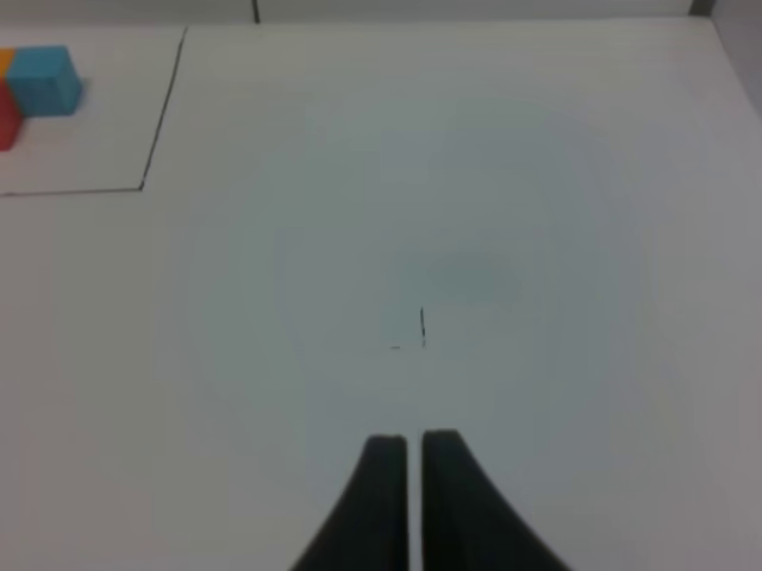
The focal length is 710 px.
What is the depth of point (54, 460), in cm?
39.9
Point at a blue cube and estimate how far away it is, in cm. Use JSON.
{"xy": [43, 82], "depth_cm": 57.5}
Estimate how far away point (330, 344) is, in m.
0.448
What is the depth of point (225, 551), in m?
0.363
